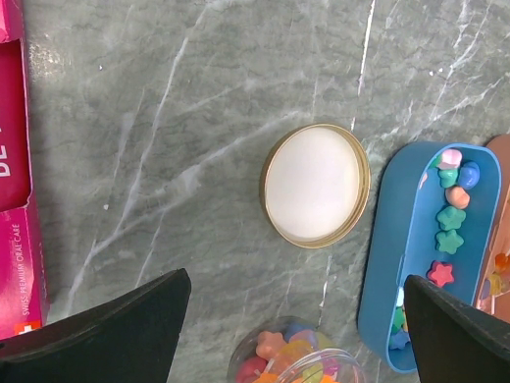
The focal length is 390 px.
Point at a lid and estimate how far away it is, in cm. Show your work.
Position in the image: (316, 171)
Edges: (315, 125), (315, 247)
Size in pixels = 247 − 125 = 122 px
Real size ≈ 8.5 cm
Distance = focal length × real size / size in pixels = 390 × 8.5 / 122 = 27.2 cm
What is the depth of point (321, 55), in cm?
24.6
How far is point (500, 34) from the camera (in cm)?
33.0
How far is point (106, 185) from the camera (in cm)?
20.2
